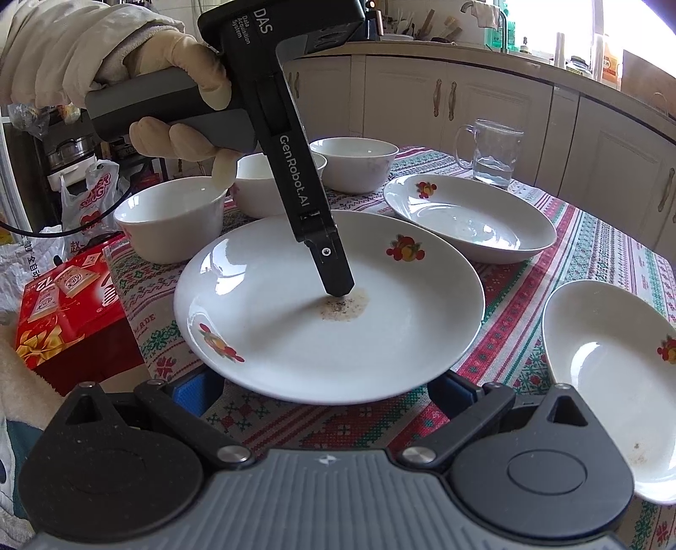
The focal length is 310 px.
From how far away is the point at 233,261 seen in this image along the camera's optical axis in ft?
0.618

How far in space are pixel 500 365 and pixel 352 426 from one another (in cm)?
9.9

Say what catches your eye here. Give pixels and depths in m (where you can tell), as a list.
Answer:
- glass mug [490, 152]
- red box [68, 305]: 0.395 m
- plate [380, 330]: 0.166 m

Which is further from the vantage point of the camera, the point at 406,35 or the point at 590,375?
the point at 406,35

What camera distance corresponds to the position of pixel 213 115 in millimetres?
159

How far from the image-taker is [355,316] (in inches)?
6.87

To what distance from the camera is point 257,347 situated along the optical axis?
0.503 ft

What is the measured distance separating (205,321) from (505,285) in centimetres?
22.0

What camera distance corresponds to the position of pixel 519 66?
1.991 feet

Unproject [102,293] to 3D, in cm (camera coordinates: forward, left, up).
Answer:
(42.0, 36.6, -0.5)

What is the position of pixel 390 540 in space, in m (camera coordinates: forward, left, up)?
(0.036, -0.010, -0.038)

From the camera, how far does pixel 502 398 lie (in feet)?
0.255

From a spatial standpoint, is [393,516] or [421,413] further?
[421,413]

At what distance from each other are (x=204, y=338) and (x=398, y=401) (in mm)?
99

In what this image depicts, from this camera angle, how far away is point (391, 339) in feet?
0.529

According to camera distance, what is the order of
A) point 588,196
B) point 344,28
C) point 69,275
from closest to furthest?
point 344,28 → point 69,275 → point 588,196

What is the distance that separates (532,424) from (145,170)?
1.704 meters

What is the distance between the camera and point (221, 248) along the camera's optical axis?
185 mm
